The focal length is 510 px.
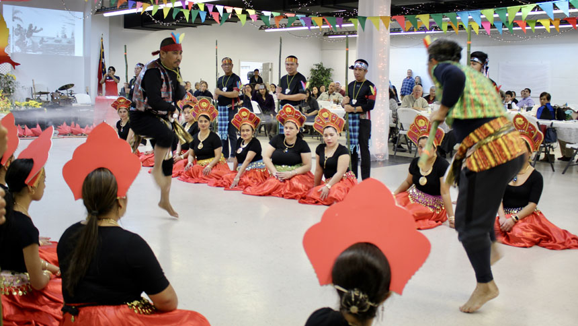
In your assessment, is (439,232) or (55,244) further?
(439,232)

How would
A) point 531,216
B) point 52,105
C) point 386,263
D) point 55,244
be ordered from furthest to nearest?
point 52,105, point 531,216, point 55,244, point 386,263

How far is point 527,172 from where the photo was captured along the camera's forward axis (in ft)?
12.4

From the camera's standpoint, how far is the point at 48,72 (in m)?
15.1

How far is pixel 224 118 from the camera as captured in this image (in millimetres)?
7582

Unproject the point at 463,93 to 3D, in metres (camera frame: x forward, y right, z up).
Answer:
(2.37, 0.82, 0.32)

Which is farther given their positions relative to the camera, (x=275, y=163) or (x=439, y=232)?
(x=275, y=163)

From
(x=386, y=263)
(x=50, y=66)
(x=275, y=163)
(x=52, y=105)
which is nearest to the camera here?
(x=386, y=263)

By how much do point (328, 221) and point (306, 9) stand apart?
1267 cm

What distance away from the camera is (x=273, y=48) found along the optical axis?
2005 cm

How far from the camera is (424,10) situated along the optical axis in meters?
13.0

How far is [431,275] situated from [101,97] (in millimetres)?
11069

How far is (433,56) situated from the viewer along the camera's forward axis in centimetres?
248

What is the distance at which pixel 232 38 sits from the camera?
1864cm

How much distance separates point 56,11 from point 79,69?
1.79 metres

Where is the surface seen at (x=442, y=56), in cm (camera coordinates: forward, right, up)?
(245, 74, 52)

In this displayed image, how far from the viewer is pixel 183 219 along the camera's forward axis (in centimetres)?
429

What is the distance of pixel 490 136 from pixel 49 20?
50.2 ft

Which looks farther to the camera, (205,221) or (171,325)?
(205,221)

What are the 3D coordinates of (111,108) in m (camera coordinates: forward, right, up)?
(12.21, -4.29, 1.32)

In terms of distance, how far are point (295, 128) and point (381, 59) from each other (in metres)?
3.08

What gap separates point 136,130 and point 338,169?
195 cm

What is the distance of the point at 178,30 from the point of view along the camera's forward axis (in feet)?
57.0
